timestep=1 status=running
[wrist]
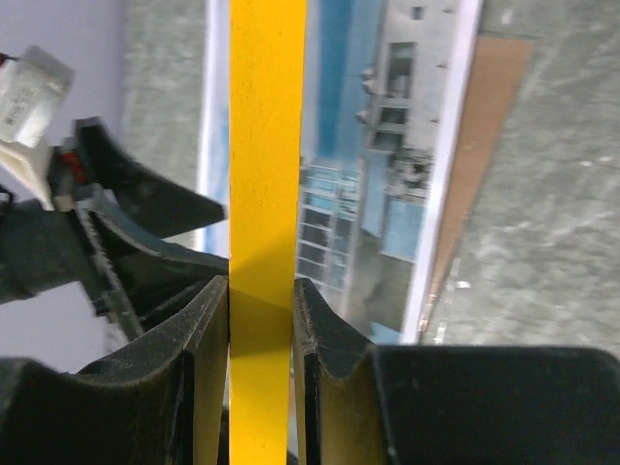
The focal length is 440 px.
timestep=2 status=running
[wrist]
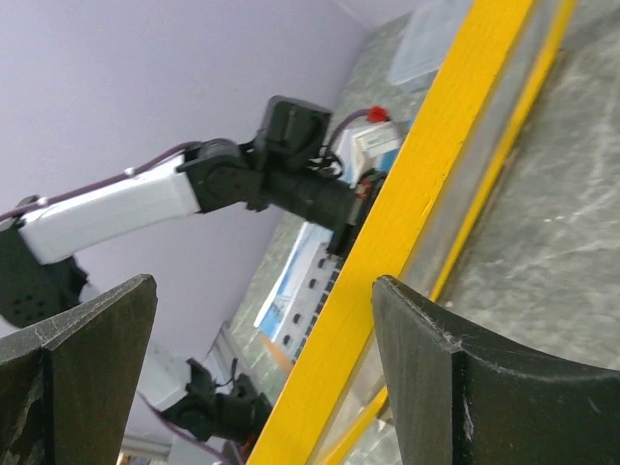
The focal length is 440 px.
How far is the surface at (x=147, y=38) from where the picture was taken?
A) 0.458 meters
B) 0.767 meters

B)

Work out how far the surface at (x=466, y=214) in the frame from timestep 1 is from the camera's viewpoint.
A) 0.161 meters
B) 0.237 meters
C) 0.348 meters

C)

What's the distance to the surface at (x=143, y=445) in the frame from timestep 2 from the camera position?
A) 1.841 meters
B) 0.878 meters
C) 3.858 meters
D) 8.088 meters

B)

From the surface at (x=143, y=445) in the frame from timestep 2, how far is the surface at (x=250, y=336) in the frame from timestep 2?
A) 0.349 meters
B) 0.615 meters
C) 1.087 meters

A)

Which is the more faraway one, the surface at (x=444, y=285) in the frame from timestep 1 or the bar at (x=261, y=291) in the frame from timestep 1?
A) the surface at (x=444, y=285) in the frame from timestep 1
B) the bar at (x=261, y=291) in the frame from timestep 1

A)

